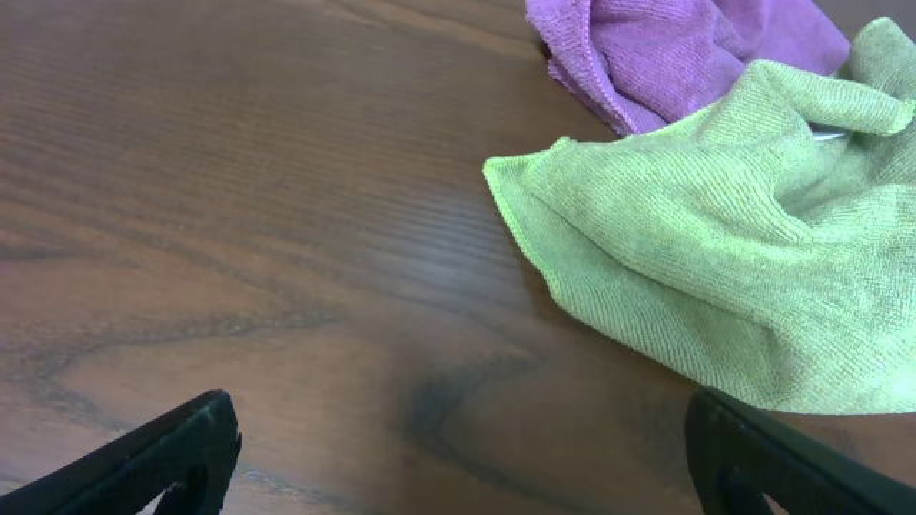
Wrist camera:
The left/right gap between the gripper fingers and the cloth at (713, 233) measures 10 cm to the right.
Only counting the approach direction, the cloth at (713, 233) is forward of the fingertip plane by 10 cm.
